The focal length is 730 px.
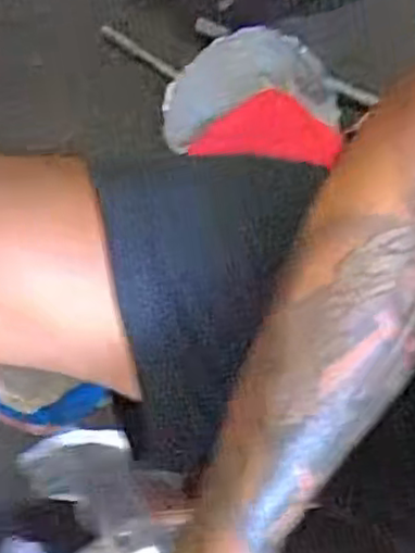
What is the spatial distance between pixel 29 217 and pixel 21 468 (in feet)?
1.169

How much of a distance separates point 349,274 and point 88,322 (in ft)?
0.479

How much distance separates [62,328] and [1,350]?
41mm

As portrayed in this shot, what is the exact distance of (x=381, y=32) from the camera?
906 mm

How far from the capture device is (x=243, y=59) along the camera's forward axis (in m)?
0.826

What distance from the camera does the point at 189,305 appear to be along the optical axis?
16.03 inches

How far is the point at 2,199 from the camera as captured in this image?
375mm

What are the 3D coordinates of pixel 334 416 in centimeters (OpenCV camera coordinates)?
(5.6, 6.4, 33.4)

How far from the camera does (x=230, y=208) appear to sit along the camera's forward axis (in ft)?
1.373

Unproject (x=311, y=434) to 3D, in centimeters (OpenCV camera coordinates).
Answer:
(4.6, 7.2, 33.2)

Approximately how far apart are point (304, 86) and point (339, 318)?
1.805 ft

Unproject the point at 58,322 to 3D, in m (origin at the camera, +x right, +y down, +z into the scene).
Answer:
(-0.082, 0.025, 0.393)

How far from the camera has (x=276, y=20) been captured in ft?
2.873

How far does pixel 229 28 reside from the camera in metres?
0.857

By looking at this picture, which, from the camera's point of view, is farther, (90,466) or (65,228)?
(90,466)

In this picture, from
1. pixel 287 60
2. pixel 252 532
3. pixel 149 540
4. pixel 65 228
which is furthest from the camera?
pixel 287 60

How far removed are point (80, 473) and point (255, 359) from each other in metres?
0.351

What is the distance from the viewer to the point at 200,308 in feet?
1.340

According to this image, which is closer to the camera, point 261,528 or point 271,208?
point 261,528

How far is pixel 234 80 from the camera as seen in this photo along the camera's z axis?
817 mm

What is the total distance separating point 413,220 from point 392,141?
0.110 ft

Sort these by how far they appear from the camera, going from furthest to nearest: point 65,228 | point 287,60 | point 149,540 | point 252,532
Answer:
point 287,60 > point 149,540 > point 65,228 > point 252,532

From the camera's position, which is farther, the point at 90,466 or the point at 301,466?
the point at 90,466
